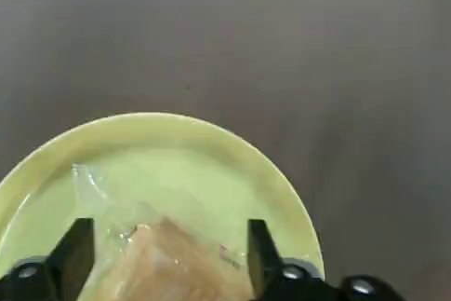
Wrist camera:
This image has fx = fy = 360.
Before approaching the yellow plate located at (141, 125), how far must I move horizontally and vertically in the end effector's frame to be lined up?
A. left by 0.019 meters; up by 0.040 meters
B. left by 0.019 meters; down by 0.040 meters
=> A
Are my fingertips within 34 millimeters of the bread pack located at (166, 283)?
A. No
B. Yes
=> A
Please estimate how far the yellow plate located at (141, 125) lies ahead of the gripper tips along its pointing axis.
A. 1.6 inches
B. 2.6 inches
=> A
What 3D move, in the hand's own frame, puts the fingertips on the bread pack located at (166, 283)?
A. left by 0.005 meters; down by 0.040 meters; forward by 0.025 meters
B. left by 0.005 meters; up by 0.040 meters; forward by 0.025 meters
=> A
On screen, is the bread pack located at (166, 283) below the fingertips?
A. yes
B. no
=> A
